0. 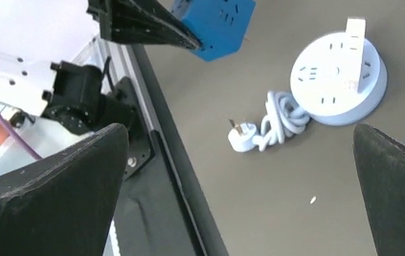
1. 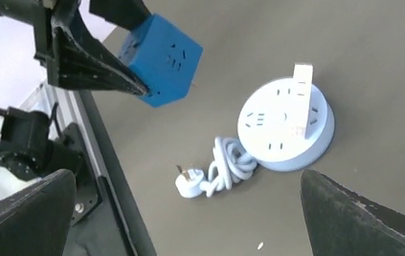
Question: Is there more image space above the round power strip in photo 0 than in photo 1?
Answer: No

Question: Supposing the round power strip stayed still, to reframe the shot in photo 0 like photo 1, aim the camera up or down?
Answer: Up

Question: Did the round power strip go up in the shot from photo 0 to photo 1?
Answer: No

